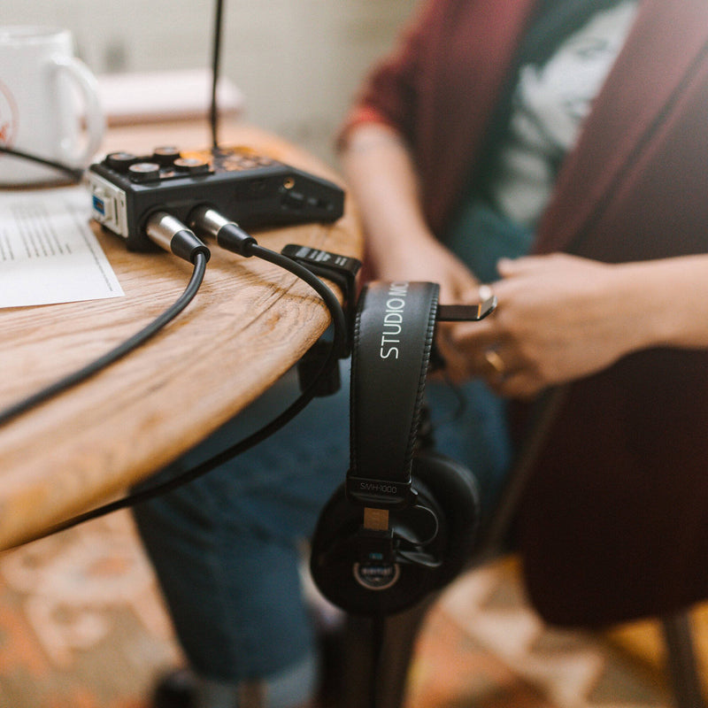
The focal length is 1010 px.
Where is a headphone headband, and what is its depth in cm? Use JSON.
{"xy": [388, 388], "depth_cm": 54.1}
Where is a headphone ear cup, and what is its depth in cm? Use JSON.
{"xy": [409, 577], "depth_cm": 60.3}
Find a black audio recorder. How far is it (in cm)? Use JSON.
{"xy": [207, 185], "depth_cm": 64.9}
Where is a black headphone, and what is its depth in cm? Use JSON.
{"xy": [392, 470], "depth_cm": 54.0}
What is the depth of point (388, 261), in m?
0.910
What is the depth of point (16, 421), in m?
0.465
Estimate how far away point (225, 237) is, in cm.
61.5
